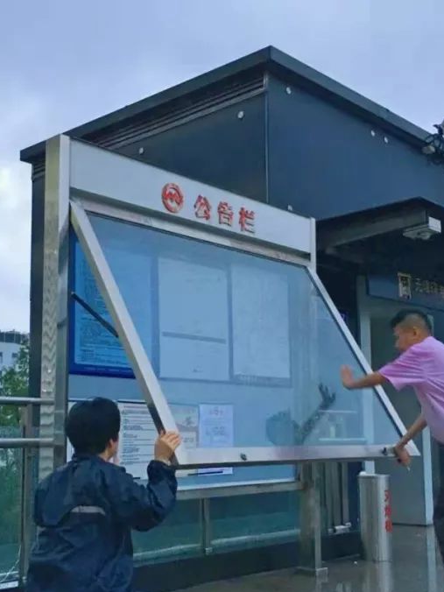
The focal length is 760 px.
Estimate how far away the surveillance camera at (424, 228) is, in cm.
602.7
